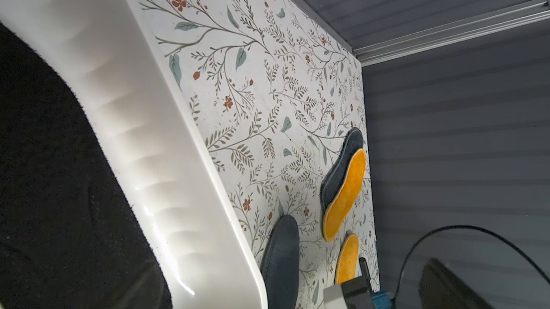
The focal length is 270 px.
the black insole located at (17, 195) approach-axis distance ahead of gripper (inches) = 1.7
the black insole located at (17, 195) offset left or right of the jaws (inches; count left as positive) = +5.5
